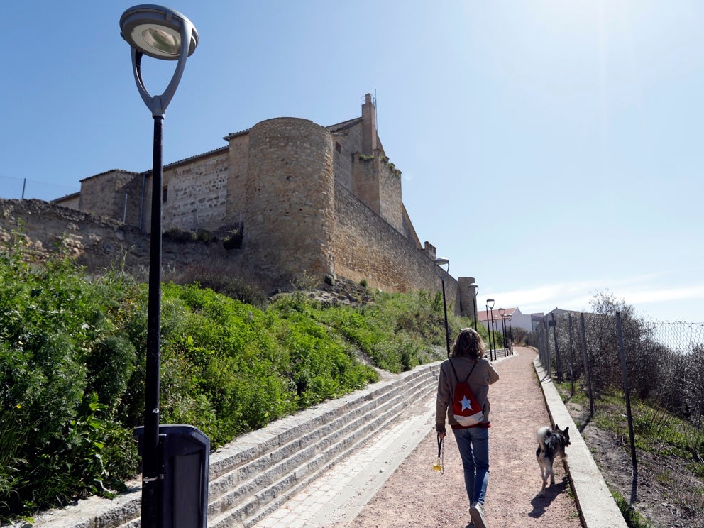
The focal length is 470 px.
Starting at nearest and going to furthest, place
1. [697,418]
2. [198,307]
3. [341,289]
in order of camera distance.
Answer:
[198,307]
[697,418]
[341,289]

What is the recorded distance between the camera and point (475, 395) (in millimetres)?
4078

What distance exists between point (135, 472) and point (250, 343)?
119 inches

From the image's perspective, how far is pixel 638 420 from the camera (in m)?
7.89

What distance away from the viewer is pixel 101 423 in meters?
3.53

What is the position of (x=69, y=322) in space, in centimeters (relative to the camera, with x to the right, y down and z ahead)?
(-236, 49, 389)

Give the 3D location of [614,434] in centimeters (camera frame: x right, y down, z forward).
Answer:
(378, 247, 687)

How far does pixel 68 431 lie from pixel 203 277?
8.69 meters

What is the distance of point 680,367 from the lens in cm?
1215

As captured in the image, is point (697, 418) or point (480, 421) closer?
point (480, 421)

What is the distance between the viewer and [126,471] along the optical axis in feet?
11.7

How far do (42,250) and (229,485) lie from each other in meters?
10.4

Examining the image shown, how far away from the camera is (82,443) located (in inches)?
131

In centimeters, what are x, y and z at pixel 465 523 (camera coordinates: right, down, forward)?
(99, 227, 412)

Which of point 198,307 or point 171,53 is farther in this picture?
point 198,307

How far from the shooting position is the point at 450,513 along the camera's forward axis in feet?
14.3

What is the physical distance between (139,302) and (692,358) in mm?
12281

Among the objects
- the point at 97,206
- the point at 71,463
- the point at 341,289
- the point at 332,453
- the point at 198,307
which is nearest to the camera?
the point at 71,463

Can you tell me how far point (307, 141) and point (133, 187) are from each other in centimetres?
1021

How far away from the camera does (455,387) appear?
4150 mm

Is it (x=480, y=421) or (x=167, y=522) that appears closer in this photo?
(x=167, y=522)

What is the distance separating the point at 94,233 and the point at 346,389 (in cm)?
948

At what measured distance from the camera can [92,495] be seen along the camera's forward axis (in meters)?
3.18
